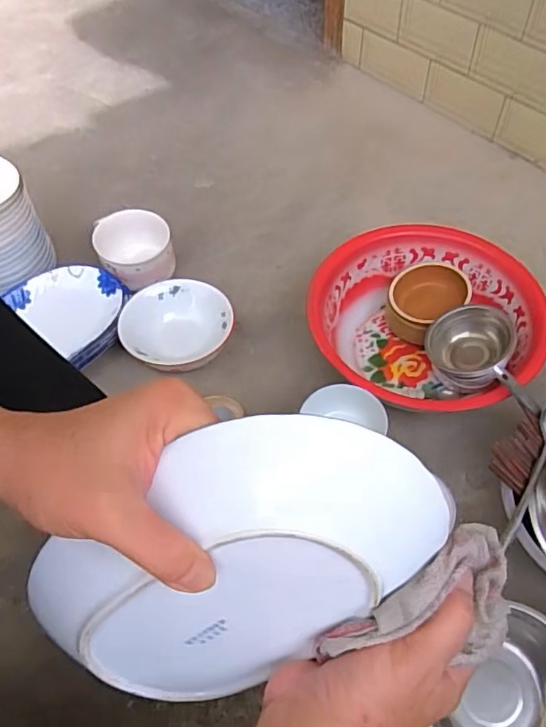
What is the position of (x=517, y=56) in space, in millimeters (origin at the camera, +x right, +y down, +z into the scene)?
(523, -640, 1180)

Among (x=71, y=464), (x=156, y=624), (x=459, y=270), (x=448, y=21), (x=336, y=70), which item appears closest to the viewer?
(x=71, y=464)

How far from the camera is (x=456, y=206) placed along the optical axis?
3.765 feet

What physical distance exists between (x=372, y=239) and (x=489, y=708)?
733 mm

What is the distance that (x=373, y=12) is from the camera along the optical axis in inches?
54.30

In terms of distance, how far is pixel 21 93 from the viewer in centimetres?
145.7

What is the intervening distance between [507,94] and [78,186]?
94.6 cm

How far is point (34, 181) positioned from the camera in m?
1.219

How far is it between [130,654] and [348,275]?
741 millimetres

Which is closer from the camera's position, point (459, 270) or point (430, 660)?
point (430, 660)

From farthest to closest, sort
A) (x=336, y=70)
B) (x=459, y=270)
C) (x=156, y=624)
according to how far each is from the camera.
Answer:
(x=336, y=70)
(x=459, y=270)
(x=156, y=624)

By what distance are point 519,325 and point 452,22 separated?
0.775 metres

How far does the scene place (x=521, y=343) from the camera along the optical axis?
0.857m

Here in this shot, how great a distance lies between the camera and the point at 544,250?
40.91 inches

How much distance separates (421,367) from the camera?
899mm

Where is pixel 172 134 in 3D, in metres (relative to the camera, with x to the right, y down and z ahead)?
(-0.216, -0.508, 1.332)

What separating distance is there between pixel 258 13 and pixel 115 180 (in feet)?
2.765

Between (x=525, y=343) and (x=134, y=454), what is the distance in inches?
30.18

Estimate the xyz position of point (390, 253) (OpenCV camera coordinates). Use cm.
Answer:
(21.3, -18.8, 97.2)

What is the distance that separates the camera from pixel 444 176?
3.931 ft

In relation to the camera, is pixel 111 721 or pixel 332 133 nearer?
pixel 111 721

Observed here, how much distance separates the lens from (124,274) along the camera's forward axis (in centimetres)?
98.7

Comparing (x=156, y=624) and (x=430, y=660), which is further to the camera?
(x=156, y=624)
